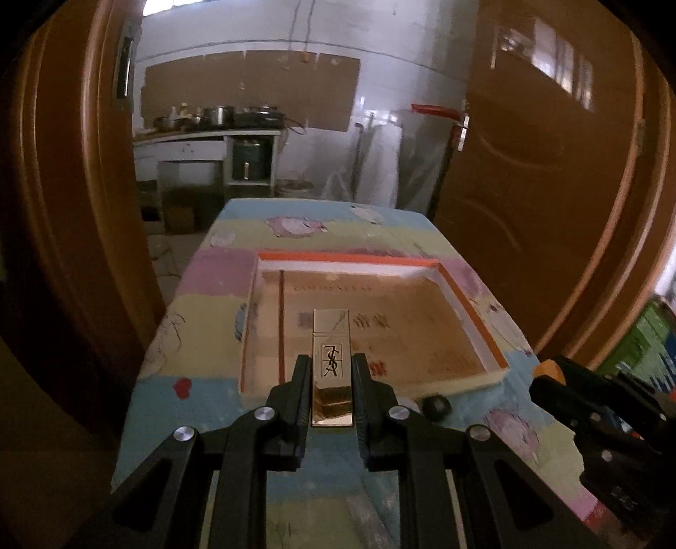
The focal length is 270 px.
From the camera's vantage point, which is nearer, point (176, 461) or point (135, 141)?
point (176, 461)

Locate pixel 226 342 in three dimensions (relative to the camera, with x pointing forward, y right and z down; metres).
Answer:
(0.273, -0.126, 0.075)

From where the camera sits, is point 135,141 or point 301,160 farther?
point 301,160

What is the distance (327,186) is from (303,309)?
1.19 meters

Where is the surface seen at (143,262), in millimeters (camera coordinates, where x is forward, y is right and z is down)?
(244, -221, -18)

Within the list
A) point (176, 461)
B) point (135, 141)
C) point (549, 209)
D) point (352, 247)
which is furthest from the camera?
point (135, 141)

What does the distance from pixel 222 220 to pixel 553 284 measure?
32.16 inches

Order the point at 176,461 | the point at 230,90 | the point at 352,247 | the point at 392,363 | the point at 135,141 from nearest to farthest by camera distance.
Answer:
the point at 176,461 < the point at 392,363 < the point at 352,247 < the point at 135,141 < the point at 230,90

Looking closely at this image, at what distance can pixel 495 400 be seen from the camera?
25.3cm

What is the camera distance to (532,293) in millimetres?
598

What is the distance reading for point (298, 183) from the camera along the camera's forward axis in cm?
202.5

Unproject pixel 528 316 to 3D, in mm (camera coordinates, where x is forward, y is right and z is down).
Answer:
(604, 540, 109)

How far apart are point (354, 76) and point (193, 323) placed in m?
2.17

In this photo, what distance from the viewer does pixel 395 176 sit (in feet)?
4.84

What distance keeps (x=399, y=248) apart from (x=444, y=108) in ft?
4.85

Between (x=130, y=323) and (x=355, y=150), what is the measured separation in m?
2.11

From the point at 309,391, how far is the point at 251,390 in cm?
16.9

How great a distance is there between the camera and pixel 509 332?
14.20 inches

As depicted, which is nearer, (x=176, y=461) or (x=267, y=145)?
(x=176, y=461)

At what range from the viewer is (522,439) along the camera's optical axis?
0.21m

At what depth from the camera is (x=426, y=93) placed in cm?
179.7

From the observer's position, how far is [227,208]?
0.58 m

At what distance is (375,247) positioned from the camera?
50.5 cm
